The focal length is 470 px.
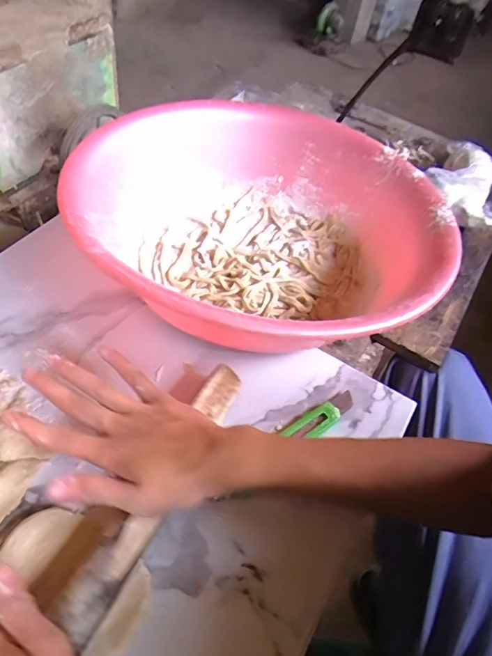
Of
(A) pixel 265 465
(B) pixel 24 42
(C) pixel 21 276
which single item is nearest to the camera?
(A) pixel 265 465

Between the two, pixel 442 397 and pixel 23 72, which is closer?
pixel 442 397

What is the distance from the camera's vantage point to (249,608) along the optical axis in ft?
1.170

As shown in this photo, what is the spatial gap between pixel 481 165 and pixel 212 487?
615mm

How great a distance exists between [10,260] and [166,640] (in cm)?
42.1

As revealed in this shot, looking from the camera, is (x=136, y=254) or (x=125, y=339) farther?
(x=136, y=254)

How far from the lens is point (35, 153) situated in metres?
0.912

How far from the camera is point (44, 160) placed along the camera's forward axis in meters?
0.938

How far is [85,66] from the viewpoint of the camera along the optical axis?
91.8 centimetres

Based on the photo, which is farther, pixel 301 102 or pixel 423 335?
pixel 301 102

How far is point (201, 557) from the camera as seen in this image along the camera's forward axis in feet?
1.213

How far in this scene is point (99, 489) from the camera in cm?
33.8

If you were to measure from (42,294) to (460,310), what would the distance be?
19.97 inches

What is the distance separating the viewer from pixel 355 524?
38.6cm

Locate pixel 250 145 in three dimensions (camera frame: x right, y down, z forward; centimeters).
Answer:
(0.6, -26.1, 66.5)

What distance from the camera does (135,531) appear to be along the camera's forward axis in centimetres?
34.7

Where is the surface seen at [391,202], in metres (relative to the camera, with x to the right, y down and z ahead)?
(0.185, -0.160, 0.591)

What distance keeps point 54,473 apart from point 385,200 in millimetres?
491

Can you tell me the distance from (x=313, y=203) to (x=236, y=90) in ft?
5.814

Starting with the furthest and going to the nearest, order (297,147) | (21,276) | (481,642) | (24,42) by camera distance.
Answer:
1. (24,42)
2. (297,147)
3. (21,276)
4. (481,642)

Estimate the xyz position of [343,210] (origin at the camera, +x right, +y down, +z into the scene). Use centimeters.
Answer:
(13.5, -16.3, 64.7)

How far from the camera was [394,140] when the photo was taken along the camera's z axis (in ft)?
2.805

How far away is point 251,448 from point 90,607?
0.498ft
